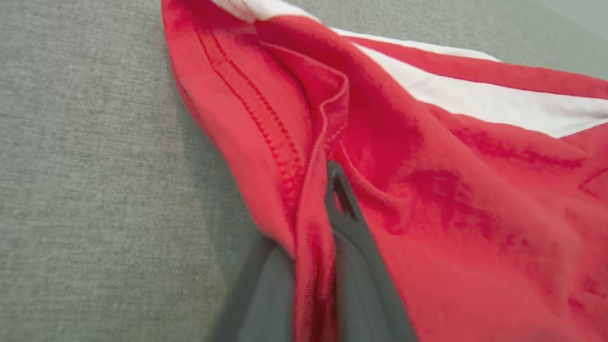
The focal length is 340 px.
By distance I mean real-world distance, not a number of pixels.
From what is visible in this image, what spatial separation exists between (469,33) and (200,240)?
0.247 meters

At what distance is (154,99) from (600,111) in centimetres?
28.1

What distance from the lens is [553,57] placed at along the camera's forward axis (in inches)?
11.97

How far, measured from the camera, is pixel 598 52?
39.7cm

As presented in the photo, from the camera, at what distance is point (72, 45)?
0.396 ft

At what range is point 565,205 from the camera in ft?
0.589

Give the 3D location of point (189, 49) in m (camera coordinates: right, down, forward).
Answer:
(-0.042, -0.046, 0.121)

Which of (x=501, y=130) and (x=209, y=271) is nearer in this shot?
(x=209, y=271)

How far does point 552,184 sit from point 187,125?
201 millimetres

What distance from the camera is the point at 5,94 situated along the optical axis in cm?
10.6

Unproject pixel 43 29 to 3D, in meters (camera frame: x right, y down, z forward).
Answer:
(-0.097, -0.053, 0.119)

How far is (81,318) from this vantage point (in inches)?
3.74

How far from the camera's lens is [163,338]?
10.2 centimetres

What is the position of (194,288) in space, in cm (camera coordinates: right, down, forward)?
(-3.5, 3.8, 10.9)

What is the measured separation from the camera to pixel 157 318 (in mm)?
103

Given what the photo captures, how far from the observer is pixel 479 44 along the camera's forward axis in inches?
9.76

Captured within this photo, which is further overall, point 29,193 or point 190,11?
point 190,11

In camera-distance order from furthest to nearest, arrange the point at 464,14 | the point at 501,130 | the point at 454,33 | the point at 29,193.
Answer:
1. the point at 464,14
2. the point at 454,33
3. the point at 501,130
4. the point at 29,193

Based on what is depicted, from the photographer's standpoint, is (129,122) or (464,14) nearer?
(129,122)

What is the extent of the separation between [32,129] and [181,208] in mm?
54

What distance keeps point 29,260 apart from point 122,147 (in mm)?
42

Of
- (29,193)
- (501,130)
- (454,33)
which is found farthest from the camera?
(454,33)

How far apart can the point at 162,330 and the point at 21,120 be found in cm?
8.1
